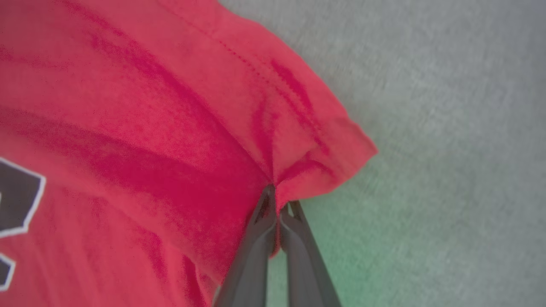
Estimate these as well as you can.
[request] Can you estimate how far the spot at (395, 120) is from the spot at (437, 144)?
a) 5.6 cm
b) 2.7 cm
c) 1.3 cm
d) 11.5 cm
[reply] b
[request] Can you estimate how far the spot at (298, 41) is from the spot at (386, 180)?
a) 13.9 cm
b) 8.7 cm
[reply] b
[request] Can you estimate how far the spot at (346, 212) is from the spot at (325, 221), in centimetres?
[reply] 1.2 cm.
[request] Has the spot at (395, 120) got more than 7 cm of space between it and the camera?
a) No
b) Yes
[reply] b
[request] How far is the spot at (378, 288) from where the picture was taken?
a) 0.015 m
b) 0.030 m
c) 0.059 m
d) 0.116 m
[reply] d
